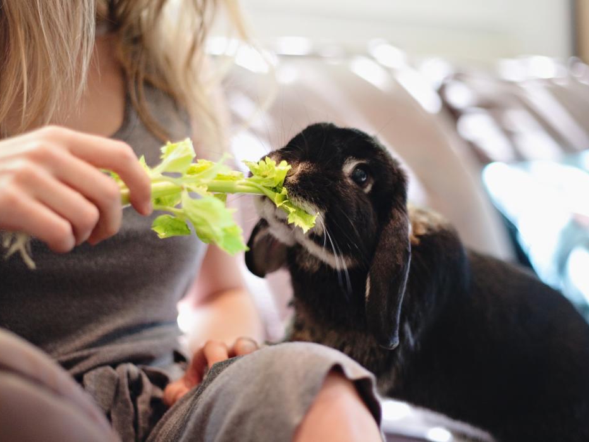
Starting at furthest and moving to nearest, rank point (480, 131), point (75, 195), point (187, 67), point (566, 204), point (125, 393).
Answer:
point (480, 131) → point (566, 204) → point (187, 67) → point (125, 393) → point (75, 195)

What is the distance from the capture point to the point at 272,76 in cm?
122

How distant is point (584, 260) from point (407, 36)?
1.28 m

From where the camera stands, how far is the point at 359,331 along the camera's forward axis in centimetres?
86

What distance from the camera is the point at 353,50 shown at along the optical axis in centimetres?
214

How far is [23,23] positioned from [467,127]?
1.62 meters

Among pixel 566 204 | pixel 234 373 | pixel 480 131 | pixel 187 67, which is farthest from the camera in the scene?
pixel 480 131

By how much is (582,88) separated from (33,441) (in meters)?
2.81

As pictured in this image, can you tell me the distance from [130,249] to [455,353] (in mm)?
500

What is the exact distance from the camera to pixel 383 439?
2.03ft

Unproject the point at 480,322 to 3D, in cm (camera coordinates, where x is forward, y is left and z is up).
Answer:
(94, -27, -15)

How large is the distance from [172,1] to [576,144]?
1824 mm

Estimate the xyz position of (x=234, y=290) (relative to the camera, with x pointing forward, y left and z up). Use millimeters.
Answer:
(1170, 110, -127)

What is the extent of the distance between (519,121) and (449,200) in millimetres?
775

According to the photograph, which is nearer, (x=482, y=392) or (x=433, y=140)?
(x=482, y=392)

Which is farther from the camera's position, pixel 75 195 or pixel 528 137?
pixel 528 137

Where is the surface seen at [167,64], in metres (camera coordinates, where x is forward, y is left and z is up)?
(1.12, 0.22, 0.27)

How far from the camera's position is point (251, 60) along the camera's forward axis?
1624mm

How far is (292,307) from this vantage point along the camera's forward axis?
100 centimetres

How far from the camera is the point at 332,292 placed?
87cm

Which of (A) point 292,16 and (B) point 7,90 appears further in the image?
(A) point 292,16

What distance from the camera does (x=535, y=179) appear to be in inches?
71.2

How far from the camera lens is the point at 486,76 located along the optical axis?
2370mm
